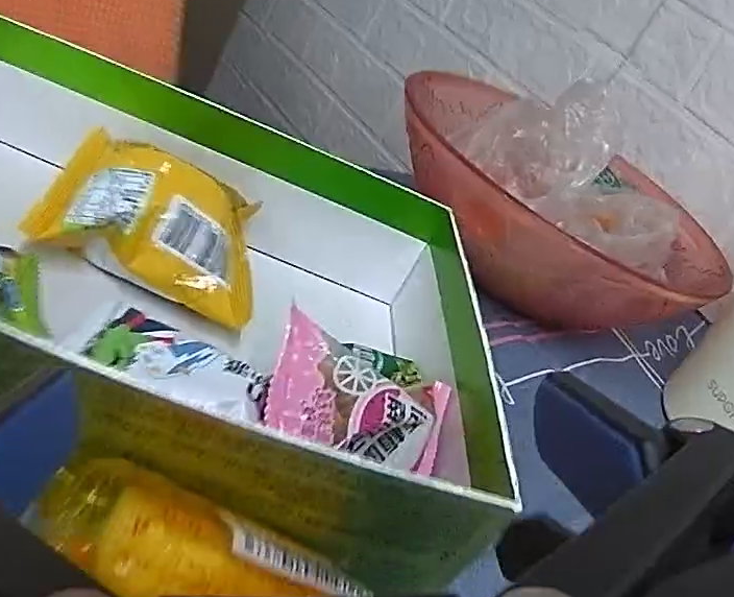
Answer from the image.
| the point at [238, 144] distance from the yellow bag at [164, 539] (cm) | 23 |
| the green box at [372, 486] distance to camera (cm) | 22 |
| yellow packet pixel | [153, 225] |
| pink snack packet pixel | [351, 392] |
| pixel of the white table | not in this picture |
